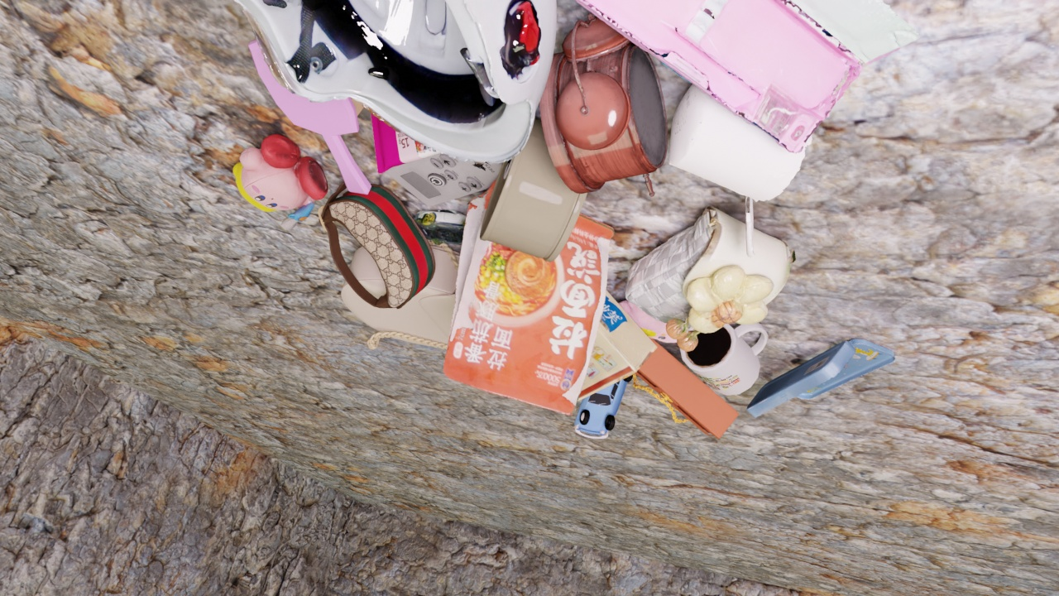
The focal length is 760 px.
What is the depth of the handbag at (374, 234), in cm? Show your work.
Edges: (336, 189), (413, 297)
Physical span across the view ≈ 16.6 cm
Apparent span = √((413 − 336)² + (297 − 189)²) = 133 px
Depth = focal length × physical span ÷ apparent span = 760 × 16.6 ÷ 133 = 94.9 cm
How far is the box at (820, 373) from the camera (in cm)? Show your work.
Edges: (747, 410), (886, 347)
Physical span across the view ≈ 20.5 cm
Apparent span = √((886 − 747)² + (410 − 347)²) = 153 px
Depth = focal length × physical span ÷ apparent span = 760 × 20.5 ÷ 153 = 101.8 cm
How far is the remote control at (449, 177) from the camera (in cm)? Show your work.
Edges: (383, 174), (502, 164)
Physical span across the view ≈ 13.3 cm
Apparent span = √((502 − 383)² + (174 − 164)²) = 119 px
Depth = focal length × physical span ÷ apparent span = 760 × 13.3 ÷ 119 = 84.9 cm
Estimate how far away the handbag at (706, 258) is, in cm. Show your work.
Edges: (646, 333), (773, 237)
Physical span across the view ≈ 17.2 cm
Apparent span = √((773 − 646)² + (333 − 237)²) = 159 px
Depth = focal length × physical span ÷ apparent span = 760 × 17.2 ÷ 159 = 82.2 cm
